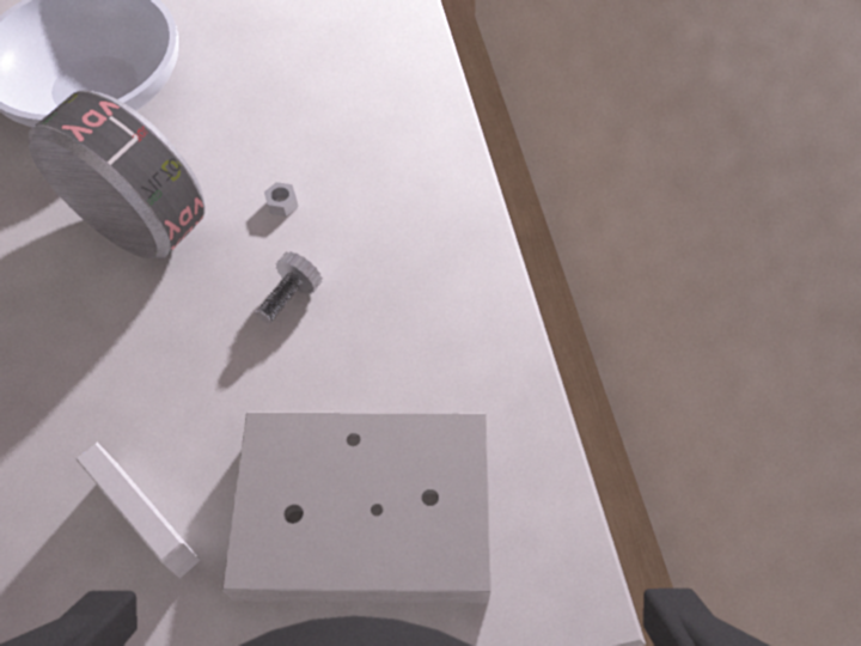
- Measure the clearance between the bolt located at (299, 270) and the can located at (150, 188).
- 4 cm
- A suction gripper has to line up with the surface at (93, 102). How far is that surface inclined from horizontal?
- 6°
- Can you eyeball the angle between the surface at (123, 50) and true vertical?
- 63°
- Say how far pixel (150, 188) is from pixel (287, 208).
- 9 cm
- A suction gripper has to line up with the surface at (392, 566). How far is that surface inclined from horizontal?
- 0°
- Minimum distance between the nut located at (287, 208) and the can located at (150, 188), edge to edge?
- 4 cm
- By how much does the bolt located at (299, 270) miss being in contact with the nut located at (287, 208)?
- 4 cm
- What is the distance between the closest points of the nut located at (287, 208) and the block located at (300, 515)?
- 13 cm
